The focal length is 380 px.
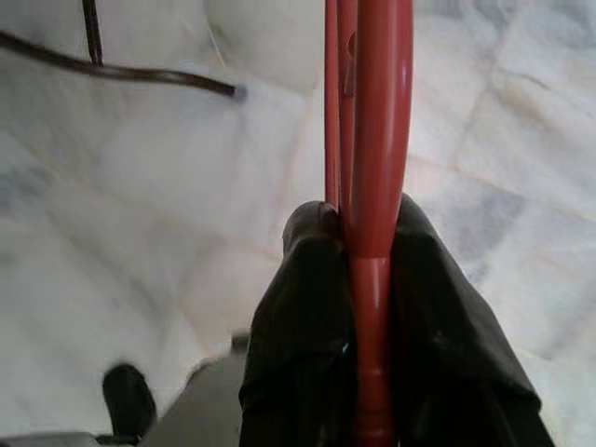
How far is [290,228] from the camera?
8.3 centimetres

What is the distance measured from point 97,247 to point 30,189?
0.169m

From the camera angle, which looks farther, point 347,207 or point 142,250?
point 142,250

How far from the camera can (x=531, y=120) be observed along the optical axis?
0.658 metres

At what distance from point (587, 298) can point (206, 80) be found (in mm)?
721

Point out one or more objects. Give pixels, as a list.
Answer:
- red hanger (372, 140)

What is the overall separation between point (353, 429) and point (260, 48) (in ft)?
2.317

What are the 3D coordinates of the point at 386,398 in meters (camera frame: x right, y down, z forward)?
(0.015, 0.030, 0.063)

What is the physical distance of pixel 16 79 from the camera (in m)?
0.735

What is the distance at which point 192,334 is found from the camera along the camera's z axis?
62.6 centimetres

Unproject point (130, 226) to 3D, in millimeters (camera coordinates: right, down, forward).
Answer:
(-290, 15, 649)

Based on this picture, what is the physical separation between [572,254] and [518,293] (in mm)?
115

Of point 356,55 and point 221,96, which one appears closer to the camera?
point 356,55

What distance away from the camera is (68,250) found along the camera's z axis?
64.8cm

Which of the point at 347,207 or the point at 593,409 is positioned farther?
the point at 593,409

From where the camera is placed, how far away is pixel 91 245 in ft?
2.124

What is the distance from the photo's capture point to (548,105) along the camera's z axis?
2.167ft

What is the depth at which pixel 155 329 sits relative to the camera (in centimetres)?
62.9
